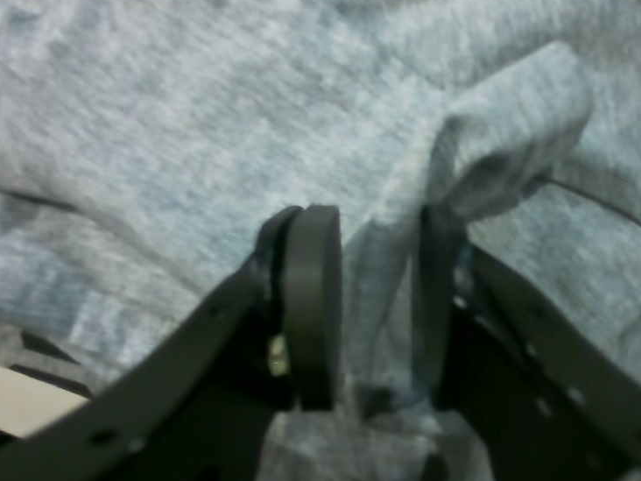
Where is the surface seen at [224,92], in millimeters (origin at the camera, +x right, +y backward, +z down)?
(-27, -152, -43)

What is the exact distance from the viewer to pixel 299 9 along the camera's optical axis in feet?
0.485

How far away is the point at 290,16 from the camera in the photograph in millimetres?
148

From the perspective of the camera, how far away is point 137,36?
0.517 feet

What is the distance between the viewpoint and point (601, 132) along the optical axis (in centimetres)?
12.9

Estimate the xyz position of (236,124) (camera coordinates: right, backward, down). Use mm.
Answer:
(-23, -150, -34)

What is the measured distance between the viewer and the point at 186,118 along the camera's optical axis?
0.153 m

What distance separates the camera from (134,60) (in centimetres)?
15.7

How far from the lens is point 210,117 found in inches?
5.98

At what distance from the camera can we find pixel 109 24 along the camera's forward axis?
15.9 cm

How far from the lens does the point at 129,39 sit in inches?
6.22
